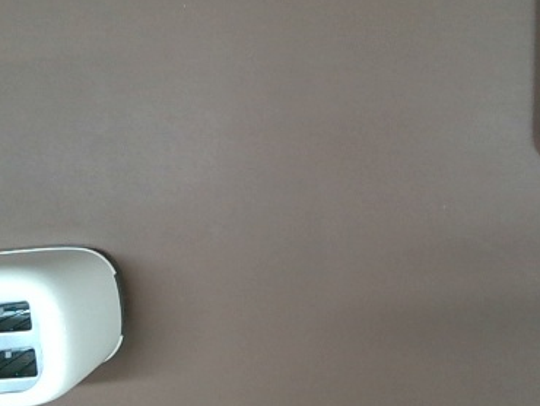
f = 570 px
Input: I'm checking: the point at (327, 389) further than 1.5 meters from the camera?
Output: no
Input: What's the camera depth reading for the point at (391, 62)? Give it in m. Digits only.
Output: 0.626
Input: Distance, the point at (507, 235) to the point at (108, 215)? Give it in m. Digits only.
Output: 0.446
Input: Distance from the point at (391, 62) to the point at (207, 285)? Give it in m. Digits only.
Output: 0.320
Input: How far is the point at (216, 386) from me, looking through this camera? Give it in m. Digits only.
Output: 0.638
Input: Less than 0.3 meters between the lens and the point at (108, 215)?
Output: no
Input: Compute the depth of the point at (515, 66) in camera coordinates. Give it in m. Digits only.
Output: 0.621
